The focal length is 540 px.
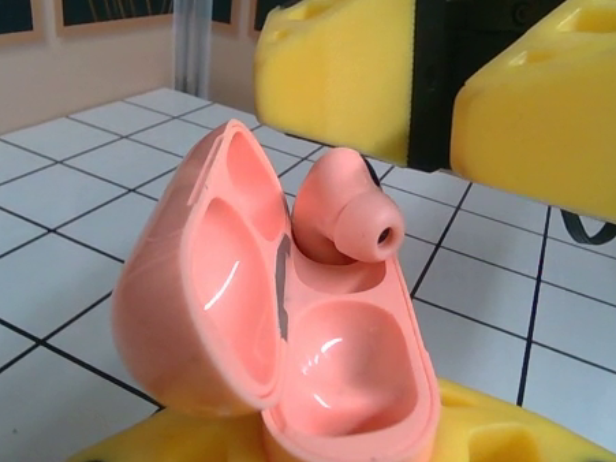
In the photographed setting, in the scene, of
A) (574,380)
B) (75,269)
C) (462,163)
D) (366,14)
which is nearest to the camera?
(462,163)

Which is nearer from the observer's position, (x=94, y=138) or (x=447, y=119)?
(x=447, y=119)

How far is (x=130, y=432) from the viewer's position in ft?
0.237

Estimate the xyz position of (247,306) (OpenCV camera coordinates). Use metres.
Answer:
(-0.008, 0.010, 0.070)

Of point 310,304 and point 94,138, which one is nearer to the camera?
point 310,304

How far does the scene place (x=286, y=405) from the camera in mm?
66

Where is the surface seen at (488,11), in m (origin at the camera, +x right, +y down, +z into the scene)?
(0.052, -0.063, 0.152)

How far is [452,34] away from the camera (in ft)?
0.531

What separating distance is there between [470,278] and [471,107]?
1.446 ft

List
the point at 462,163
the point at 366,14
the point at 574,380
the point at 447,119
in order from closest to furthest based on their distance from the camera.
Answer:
1. the point at 462,163
2. the point at 366,14
3. the point at 447,119
4. the point at 574,380

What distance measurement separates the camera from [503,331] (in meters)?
0.436

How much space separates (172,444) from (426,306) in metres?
0.402

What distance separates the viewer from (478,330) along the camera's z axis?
17.08 inches

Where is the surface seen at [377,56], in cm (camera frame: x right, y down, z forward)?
(1.8, -4.6, 14.0)

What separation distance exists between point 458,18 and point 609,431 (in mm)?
321

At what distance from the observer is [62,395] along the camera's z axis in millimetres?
330

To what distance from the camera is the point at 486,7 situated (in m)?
0.151

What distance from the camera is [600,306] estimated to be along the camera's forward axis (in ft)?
1.594

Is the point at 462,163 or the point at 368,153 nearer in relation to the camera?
the point at 462,163

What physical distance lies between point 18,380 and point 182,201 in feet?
1.066

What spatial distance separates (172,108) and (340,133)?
686mm

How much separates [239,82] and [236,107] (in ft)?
0.136

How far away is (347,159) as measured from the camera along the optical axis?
0.093 m
